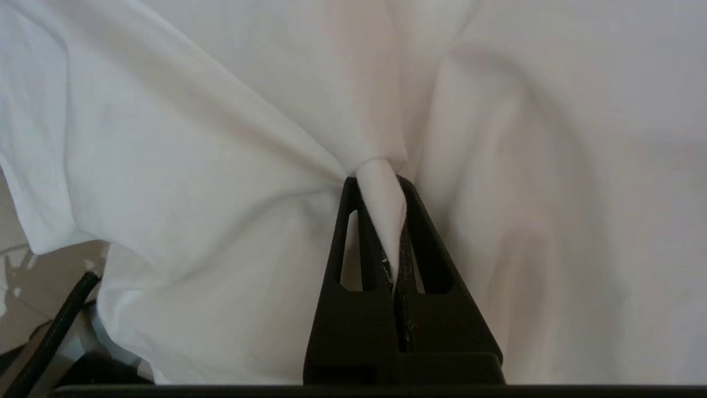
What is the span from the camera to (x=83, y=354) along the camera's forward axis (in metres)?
0.534

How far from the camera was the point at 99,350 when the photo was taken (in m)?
0.540
